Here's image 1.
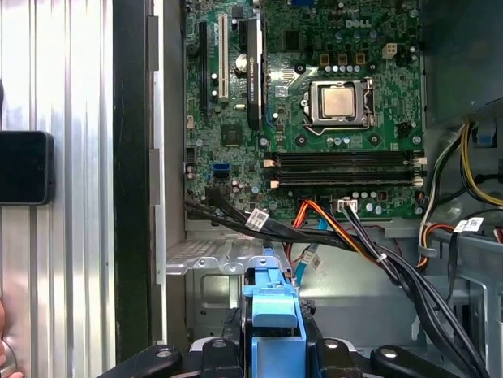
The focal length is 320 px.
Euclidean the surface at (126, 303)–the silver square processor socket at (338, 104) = 266 mm
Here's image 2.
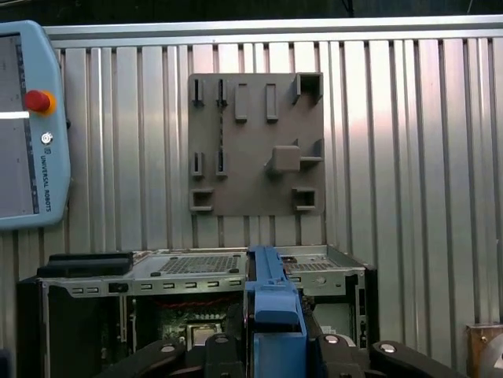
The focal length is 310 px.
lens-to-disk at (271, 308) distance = 124 mm
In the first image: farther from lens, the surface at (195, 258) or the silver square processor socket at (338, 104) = The silver square processor socket at (338, 104)
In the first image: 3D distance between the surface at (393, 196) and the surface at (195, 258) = 219 mm
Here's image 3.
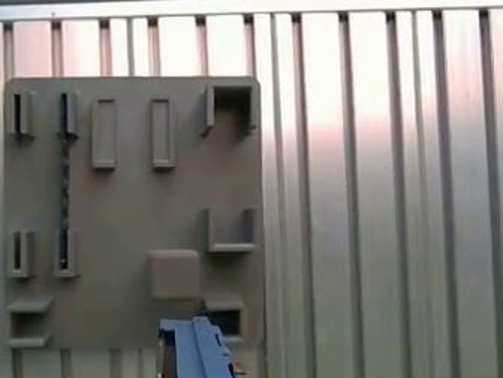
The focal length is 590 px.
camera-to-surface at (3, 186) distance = 450 mm
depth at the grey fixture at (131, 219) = 462 mm
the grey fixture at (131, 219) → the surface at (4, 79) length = 154 mm
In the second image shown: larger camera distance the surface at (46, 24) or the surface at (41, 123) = The surface at (46, 24)
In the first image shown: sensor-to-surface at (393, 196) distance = 329 mm
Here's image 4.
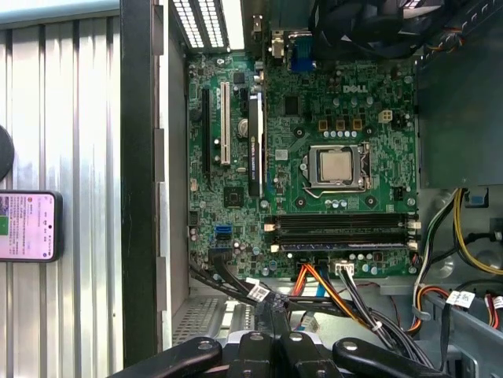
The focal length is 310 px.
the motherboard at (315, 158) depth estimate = 331 mm
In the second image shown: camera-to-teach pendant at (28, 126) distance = 440 mm
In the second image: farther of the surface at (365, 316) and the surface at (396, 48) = The surface at (396, 48)
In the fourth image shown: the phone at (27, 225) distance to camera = 345 mm
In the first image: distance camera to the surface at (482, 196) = 294 mm
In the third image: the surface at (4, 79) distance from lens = 463 mm
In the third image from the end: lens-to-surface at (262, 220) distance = 477 mm
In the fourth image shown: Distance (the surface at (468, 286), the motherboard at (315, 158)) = 203 mm
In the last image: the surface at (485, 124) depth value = 242 mm
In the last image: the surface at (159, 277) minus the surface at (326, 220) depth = -145 mm
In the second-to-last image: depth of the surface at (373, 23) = 515 mm
